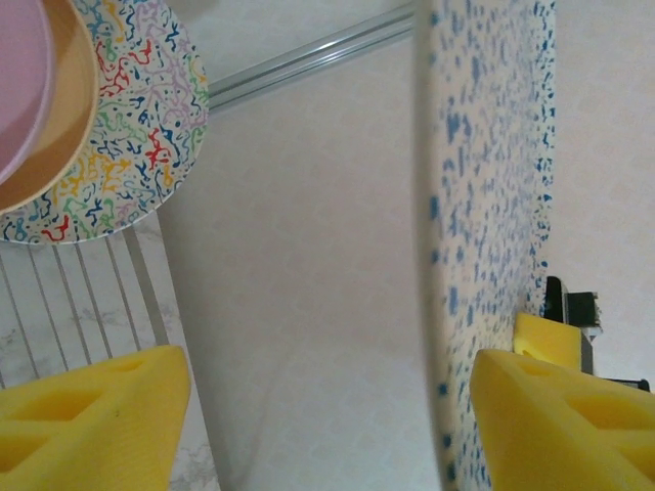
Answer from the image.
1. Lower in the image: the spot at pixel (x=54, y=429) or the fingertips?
The spot at pixel (x=54, y=429).
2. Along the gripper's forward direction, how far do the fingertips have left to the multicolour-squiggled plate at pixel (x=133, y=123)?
28.7 cm.
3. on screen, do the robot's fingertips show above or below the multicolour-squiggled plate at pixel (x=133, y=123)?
Below.
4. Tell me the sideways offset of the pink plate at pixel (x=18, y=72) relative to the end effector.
19.6 cm left.
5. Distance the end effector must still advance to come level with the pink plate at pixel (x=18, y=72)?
19.6 cm.
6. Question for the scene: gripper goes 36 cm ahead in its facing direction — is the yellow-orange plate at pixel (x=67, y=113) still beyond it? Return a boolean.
False
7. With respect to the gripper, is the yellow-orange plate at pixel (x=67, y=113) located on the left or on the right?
Left.
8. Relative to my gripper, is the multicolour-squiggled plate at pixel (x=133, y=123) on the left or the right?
Left.
